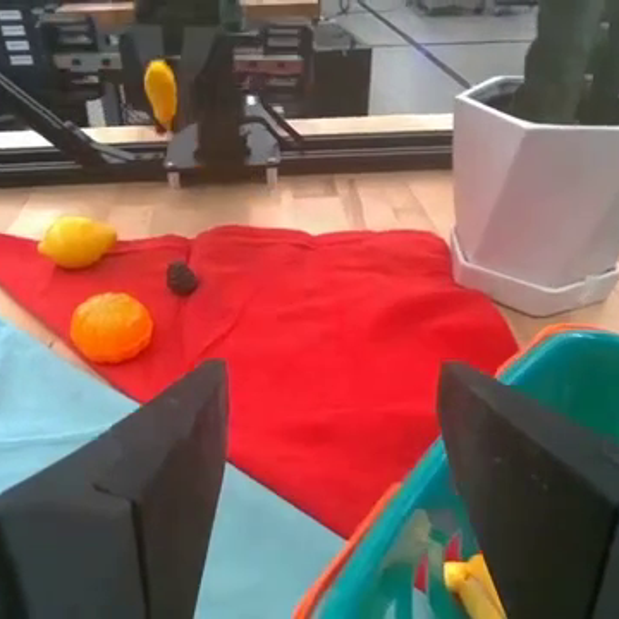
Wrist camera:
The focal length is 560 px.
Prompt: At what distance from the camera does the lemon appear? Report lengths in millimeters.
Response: It's roughly 457 millimeters from the lens.

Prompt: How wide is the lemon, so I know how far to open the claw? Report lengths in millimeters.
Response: 46 millimeters wide.

